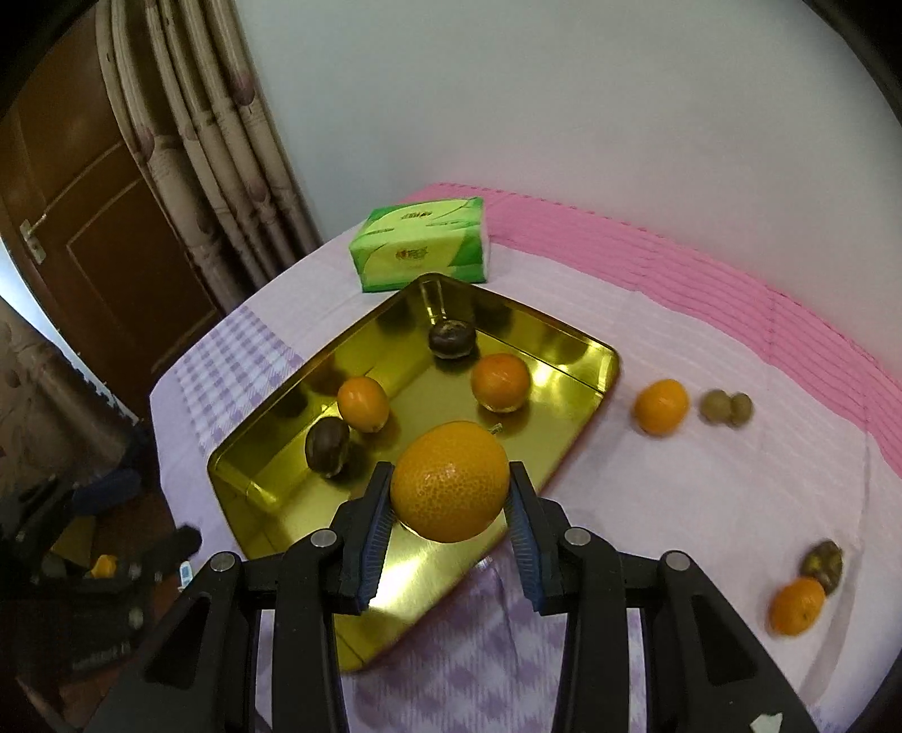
Prompt: Using a depth slice that isolates whichever of the green tissue pack at (420, 251) and the big orange at (450, 482) is nearer, would the slice exclude the big orange at (450, 482)?
Response: no

Prompt: Applying a synthetic depth-of-field filter focused right near the lens, which would lose more detail, the big orange at (450, 482) or the green tissue pack at (420, 251)?
Response: the green tissue pack

